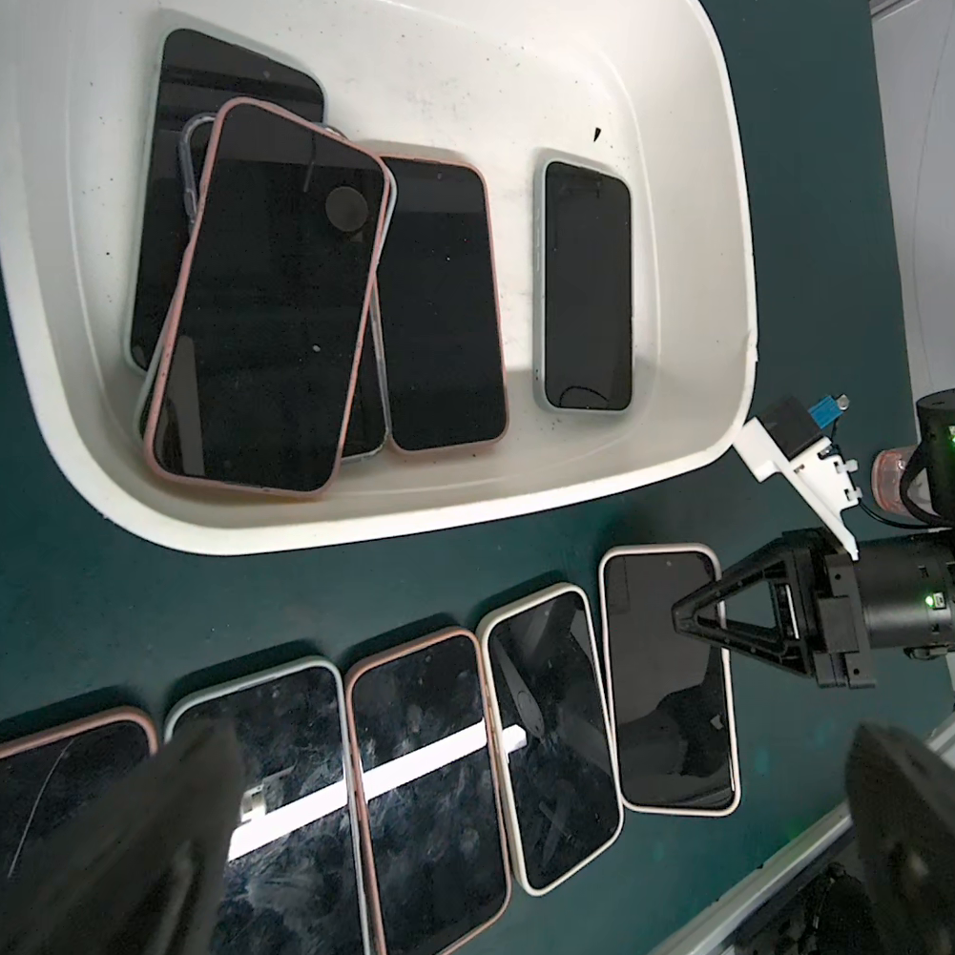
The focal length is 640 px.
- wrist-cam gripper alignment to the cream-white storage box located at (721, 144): Right: 10.8 centimetres, then up: 4.3 centimetres
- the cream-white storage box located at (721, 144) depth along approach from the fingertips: 35.7 centimetres
